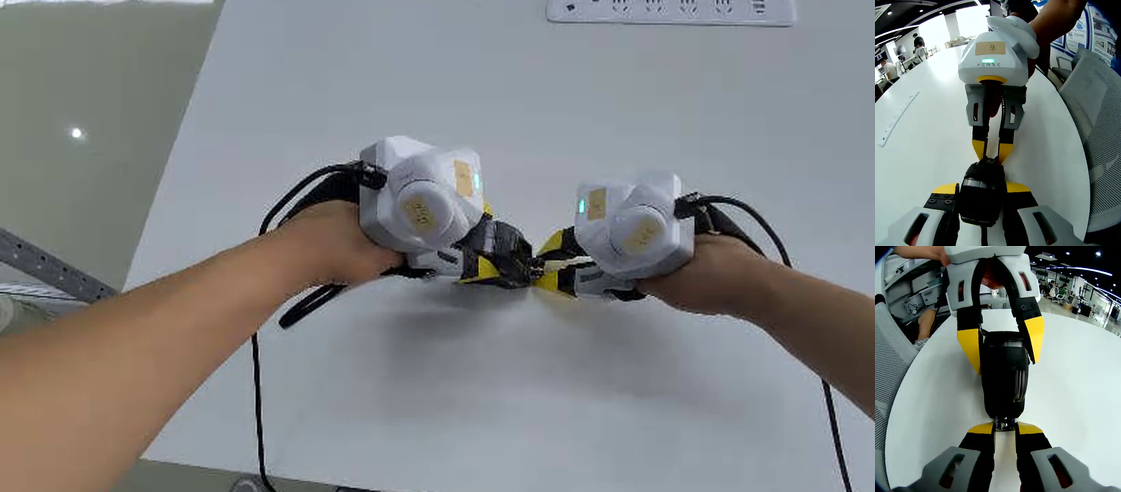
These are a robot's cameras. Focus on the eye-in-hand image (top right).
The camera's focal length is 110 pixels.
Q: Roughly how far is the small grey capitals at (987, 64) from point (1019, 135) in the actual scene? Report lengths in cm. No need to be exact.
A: roughly 17 centimeters
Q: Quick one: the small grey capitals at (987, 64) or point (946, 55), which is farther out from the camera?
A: point (946, 55)
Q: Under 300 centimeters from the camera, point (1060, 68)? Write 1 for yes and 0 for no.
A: 1
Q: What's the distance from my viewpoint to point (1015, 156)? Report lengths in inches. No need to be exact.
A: roughly 8 inches
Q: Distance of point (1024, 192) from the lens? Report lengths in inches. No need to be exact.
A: roughly 3 inches
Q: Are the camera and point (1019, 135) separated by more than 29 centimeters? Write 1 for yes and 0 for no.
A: 0
